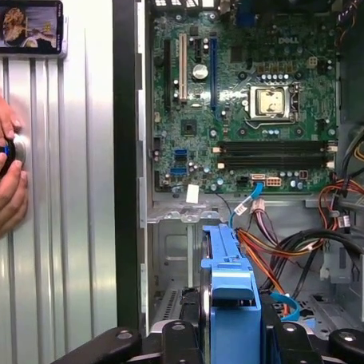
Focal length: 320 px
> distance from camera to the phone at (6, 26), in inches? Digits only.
17.9
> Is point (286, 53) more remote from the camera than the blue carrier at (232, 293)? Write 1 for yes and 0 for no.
1
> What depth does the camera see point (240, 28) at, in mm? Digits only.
415
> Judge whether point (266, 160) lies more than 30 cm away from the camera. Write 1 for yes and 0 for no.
1
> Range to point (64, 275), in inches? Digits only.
18.5
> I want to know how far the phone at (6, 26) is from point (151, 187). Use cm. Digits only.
30.5
